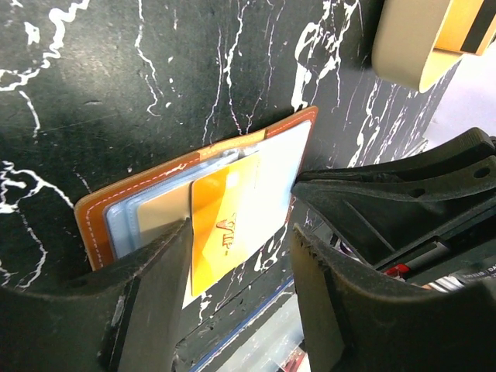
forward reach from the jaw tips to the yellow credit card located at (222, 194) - 1.8cm
